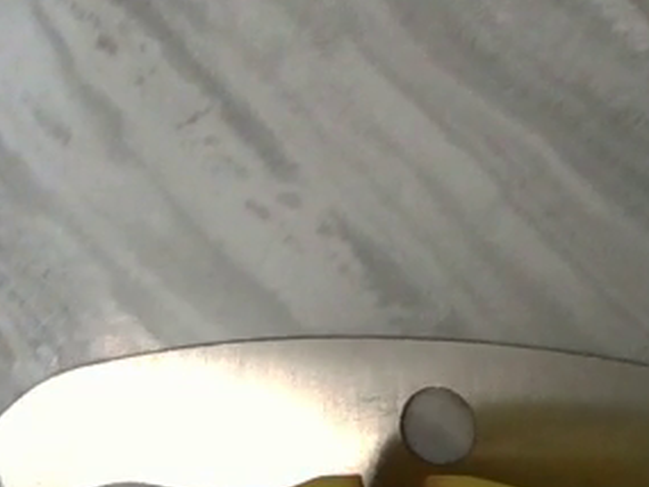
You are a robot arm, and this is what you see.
[request] What's the camera's distance to point x=342, y=242?
[reply] In this image, the depth of point x=342, y=242 is roughly 9.8 centimeters.
[request] What's the depth of point x=162, y=358 in this frame?
[reply] The camera is separated from point x=162, y=358 by 10.6 centimeters.
[request] How far is point x=622, y=422 from me, looking through this camera?
[reply] From the viewpoint of this photo, point x=622, y=422 is 8.6 centimeters away.
[request] What distance is there between point x=622, y=422 and point x=458, y=69?
[reply] The actual distance between point x=622, y=422 and point x=458, y=69 is close to 3.9 centimeters.
